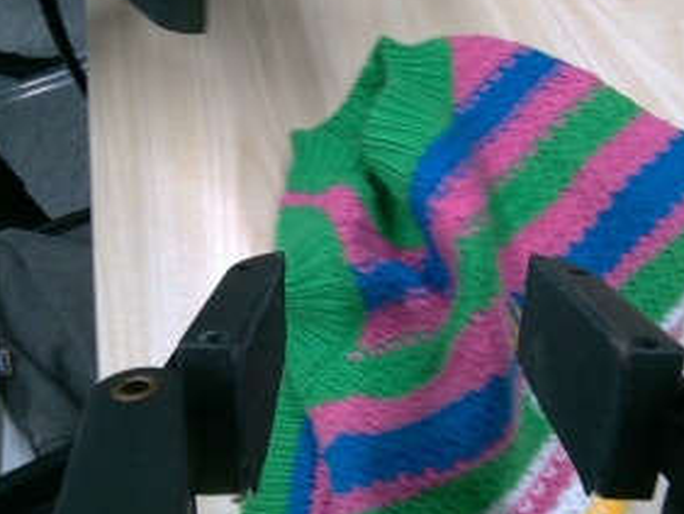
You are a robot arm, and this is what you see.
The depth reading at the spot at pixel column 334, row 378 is 14.5 cm.
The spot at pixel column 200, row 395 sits 7.0 cm from the camera.
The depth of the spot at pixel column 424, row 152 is 14.4 cm.
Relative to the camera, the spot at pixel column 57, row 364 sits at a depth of 30.0 cm.
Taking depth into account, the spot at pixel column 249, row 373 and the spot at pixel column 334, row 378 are 7.4 cm apart.
